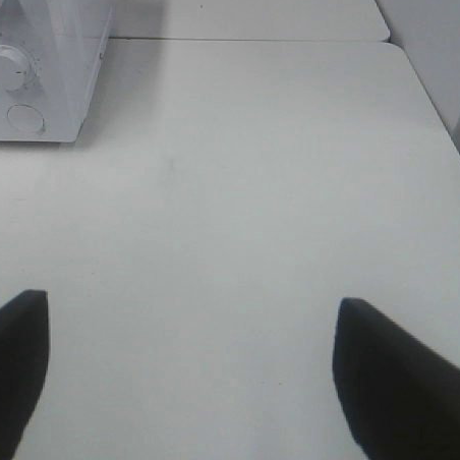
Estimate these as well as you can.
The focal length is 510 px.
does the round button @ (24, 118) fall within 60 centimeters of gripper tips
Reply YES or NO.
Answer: YES
